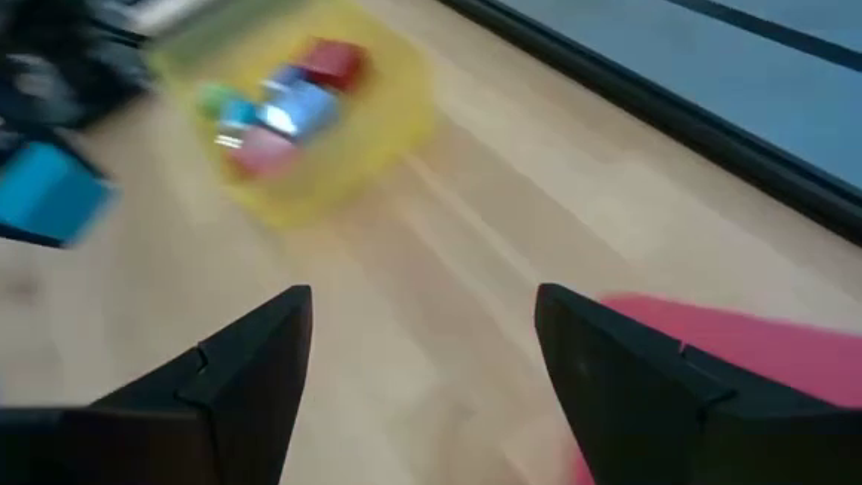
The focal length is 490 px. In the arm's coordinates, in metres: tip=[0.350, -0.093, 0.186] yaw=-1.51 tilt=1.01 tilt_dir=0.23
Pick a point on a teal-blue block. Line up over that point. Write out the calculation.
Teal-blue block: pixel (48, 197)
Going straight down, the gripper lands at: (497, 465)
Error right in the image ≈ -0.159 m
Error up in the image ≈ 0.076 m
Image right, in the arm's axes = (cos(yaw), sin(yaw)) = (cos(-1.51), sin(-1.51)) = (0.061, -0.998)
Image up, in the arm's axes = (-sin(yaw), cos(yaw)) = (0.998, 0.061)
Move = error right × image right + error up × image up = -0.159 × (0.061, -0.998) + 0.076 × (0.998, 0.061) = (0.066, 0.163) m
Goal = tip + move = (0.350, -0.093) + (0.066, 0.163) = (0.416, 0.070) m
Length of the move = √(0.066² + 0.163²) = 0.176 m
Lined up before the move (within 0.02 m)? 0.176 ≥ 0.02, so no
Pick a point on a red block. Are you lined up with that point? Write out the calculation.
Red block: pixel (332, 63)
Going straight down, the gripper lands at: (497, 465)
Error right in the image ≈ -0.106 m
Error up in the image ≈ 0.342 m
Image right, in the arm's axes = (cos(yaw), sin(yaw)) = (cos(-1.51), sin(-1.51)) = (0.061, -0.998)
Image up, in the arm's axes = (-sin(yaw), cos(yaw)) = (0.998, 0.061)
Move = error right × image right + error up × image up = -0.106 × (0.061, -0.998) + 0.342 × (0.998, 0.061) = (0.335, 0.127) m
Goal = tip + move = (0.350, -0.093) + (0.335, 0.127) = (0.685, 0.034) m
Length of the move = √(0.335² + 0.127²) = 0.358 m
Lined up (within 0.02 m)? 0.358 ≥ 0.02, so no
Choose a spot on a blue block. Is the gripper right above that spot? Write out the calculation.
Blue block: pixel (299, 113)
Going straight down, the gripper lands at: (497, 465)
Error right in the image ≈ -0.131 m
Error up in the image ≈ 0.277 m
Image right, in the arm's axes = (cos(yaw), sin(yaw)) = (cos(-1.51), sin(-1.51)) = (0.061, -0.998)
Image up, in the arm's axes = (-sin(yaw), cos(yaw)) = (0.998, 0.061)
Move = error right × image right + error up × image up = -0.131 × (0.061, -0.998) + 0.277 × (0.998, 0.061) = (0.268, 0.148) m
Goal = tip + move = (0.350, -0.093) + (0.268, 0.148) = (0.618, 0.055) m
Length of the move = √(0.268² + 0.148²) = 0.306 m
Lined up (within 0.02 m)? 0.306 ≥ 0.02, so no
